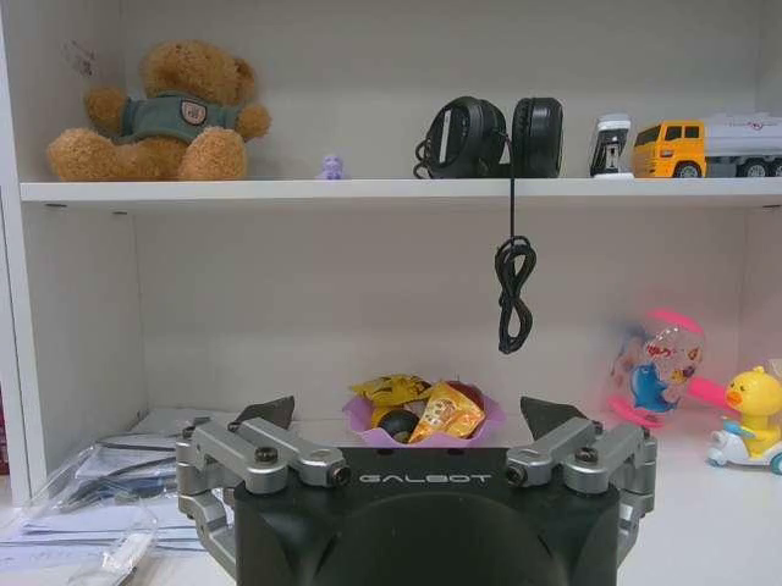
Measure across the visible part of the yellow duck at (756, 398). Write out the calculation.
Physical span ~ 8.8 cm
Edges: (745, 372), (775, 443)
Span in the image = sqrt((775 - 745)**2 + (443 - 372)**2) = 77 px
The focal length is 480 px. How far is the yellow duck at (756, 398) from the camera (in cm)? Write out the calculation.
Distance from the camera = focal length * physical span / span in the image = 480 * 8.8 / 77 = 54.9 cm
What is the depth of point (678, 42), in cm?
71.9
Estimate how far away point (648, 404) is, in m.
0.685
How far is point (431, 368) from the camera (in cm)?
75.9
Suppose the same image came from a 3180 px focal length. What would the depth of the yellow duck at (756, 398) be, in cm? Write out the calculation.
Distance from the camera = focal length * physical span / span in the image = 3180 * 8.8 / 77 = 363.4 cm
